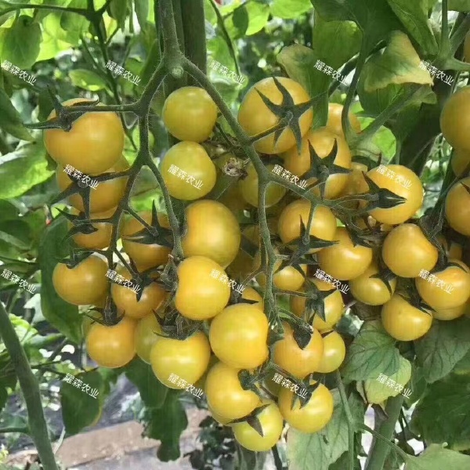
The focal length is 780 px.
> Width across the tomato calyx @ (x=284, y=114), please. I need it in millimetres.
28 millimeters
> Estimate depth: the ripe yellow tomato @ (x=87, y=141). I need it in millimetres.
292 millimeters
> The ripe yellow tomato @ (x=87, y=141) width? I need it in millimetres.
30 millimeters
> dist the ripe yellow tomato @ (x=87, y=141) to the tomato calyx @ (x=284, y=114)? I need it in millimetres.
74 millimeters
